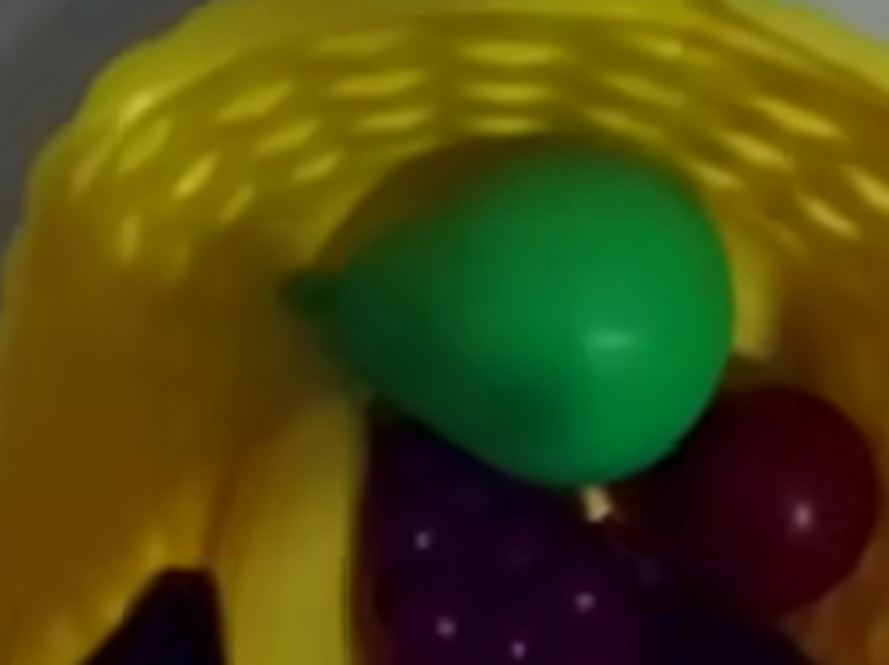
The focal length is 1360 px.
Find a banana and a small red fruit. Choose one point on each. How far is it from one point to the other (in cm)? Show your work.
Banana: pixel (288, 635), depth ≈ 28.6 cm
Small red fruit: pixel (782, 495), depth ≈ 27.3 cm
Difference across the image ≈ 10.9 cm
Depth difference = 28.6 - 27.3 = 1.3 cm
Straight-line distance = sqrt(difference across the image^2 + depth difference^2) = sqrt(10.9^2 + 1.3^2) = 11.0 cm
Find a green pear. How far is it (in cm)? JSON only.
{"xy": [551, 302], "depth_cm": 26.3}
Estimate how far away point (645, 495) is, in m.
0.283
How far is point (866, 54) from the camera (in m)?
0.215
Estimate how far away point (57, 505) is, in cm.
23.7
